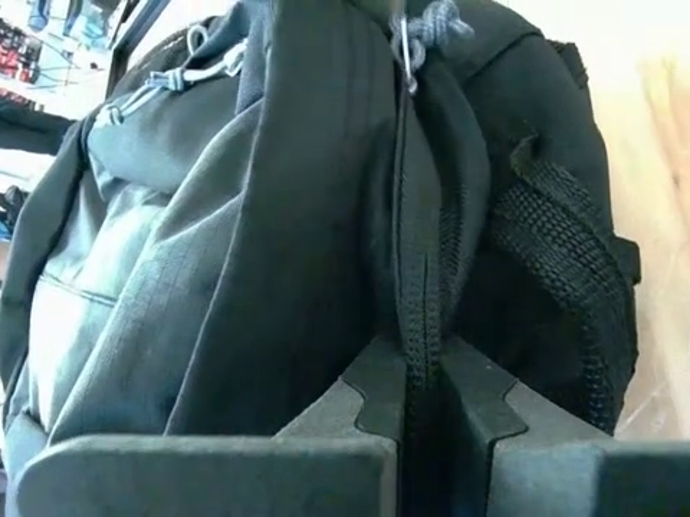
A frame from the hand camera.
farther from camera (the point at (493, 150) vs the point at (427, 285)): The point at (493, 150).
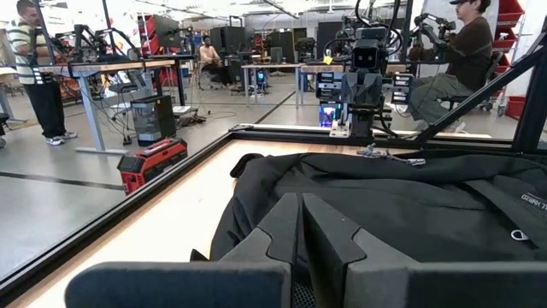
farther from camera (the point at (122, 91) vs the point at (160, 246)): The point at (122, 91).
